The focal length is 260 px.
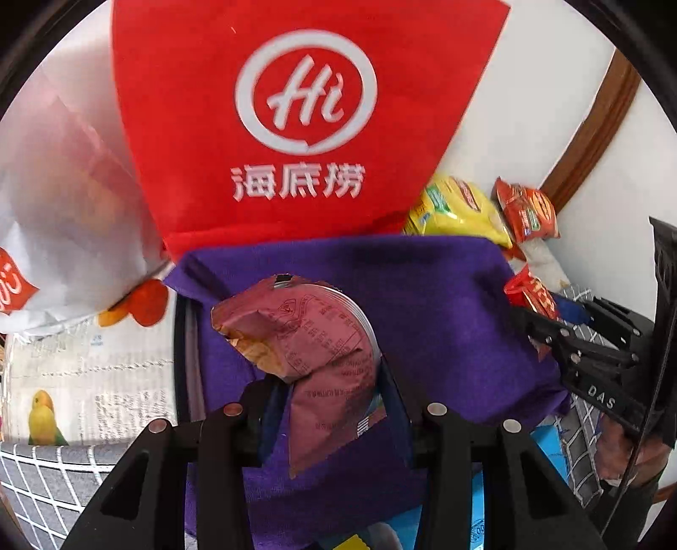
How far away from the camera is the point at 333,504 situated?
128 millimetres

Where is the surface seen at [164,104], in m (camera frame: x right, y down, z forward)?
(-0.093, -0.104, 0.091)

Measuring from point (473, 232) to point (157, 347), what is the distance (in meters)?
0.352

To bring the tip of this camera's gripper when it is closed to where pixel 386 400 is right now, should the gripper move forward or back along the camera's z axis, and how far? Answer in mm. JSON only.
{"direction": "back", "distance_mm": 35}

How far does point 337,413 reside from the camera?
0.091 m

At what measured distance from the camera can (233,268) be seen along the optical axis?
0.197 metres

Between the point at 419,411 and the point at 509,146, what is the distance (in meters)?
0.452

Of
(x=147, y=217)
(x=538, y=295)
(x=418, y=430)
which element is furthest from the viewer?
(x=147, y=217)

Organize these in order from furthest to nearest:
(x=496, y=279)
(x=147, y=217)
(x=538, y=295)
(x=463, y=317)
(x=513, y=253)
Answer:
(x=513, y=253), (x=496, y=279), (x=463, y=317), (x=147, y=217), (x=538, y=295)

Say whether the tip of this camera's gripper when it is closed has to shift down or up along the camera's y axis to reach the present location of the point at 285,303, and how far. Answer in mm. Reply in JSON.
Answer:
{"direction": "up", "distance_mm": 31}

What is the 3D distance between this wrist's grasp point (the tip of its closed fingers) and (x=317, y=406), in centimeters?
3.8

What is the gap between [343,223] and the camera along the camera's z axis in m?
0.215

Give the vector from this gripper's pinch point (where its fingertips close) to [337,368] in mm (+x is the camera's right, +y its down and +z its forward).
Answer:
(1, -8, -39)

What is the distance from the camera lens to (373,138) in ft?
0.504

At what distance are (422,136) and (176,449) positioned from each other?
220 mm

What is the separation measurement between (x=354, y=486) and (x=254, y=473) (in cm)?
6.7

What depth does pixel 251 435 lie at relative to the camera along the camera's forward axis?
0.068 m

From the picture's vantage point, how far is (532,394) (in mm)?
192

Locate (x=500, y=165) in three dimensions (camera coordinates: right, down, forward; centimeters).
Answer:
(28.9, -22.4, 34.3)

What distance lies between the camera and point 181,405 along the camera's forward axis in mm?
130

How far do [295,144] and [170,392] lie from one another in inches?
7.67

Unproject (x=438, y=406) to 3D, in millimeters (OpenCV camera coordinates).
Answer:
(34, 36, 74)

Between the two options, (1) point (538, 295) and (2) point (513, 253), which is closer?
(1) point (538, 295)

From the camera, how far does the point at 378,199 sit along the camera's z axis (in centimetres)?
20.2

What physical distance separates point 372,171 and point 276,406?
16.8cm

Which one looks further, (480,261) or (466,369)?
(480,261)

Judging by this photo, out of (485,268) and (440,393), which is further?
(485,268)
